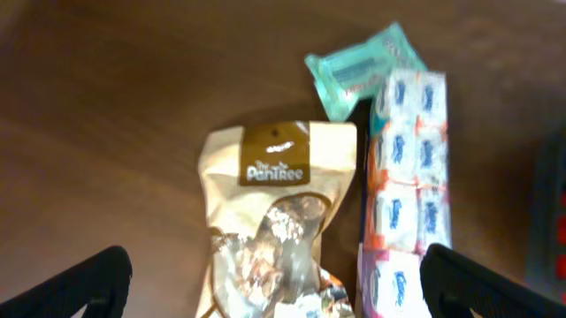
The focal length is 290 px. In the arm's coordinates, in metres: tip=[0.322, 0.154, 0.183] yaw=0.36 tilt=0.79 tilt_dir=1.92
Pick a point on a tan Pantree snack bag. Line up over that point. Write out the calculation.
Tan Pantree snack bag: at (278, 167)
Where the gripper would land: (280, 260)
Error right in the image ≈ -0.003 m
Error up in the image ≈ 0.085 m
Image right, in the arm's axes = (cos(yaw), sin(yaw)) = (cos(0.36), sin(0.36)) = (0.936, 0.352)
Image up, in the arm's axes = (-sin(yaw), cos(yaw)) = (-0.352, 0.936)
Move = error right × image right + error up × image up = -0.003 × (0.936, 0.352) + 0.085 × (-0.352, 0.936) = (-0.033, 0.079) m
New position = tip + move = (0.322, 0.154) + (-0.033, 0.079) = (0.289, 0.233) m
Length of the move = √((-0.033)² + 0.079²) = 0.086 m
Lined up already (within 0.02 m)? 0.086 ≥ 0.02, so no
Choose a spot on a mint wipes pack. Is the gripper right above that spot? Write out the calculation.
Mint wipes pack: at (350, 71)
Where the gripper would land: (280, 260)
Error right in the image ≈ 0.071 m
Error up in the image ≈ 0.186 m
Image right, in the arm's axes = (cos(yaw), sin(yaw)) = (cos(0.36), sin(0.36)) = (0.936, 0.352)
Image up, in the arm's axes = (-sin(yaw), cos(yaw)) = (-0.352, 0.936)
Move = error right × image right + error up × image up = 0.071 × (0.936, 0.352) + 0.186 × (-0.352, 0.936) = (0.001, 0.199) m
New position = tip + move = (0.322, 0.154) + (0.001, 0.199) = (0.323, 0.353) m
Length of the move = √(0.001² + 0.199²) = 0.199 m
Lined up (within 0.02 m)? 0.199 ≥ 0.02, so no
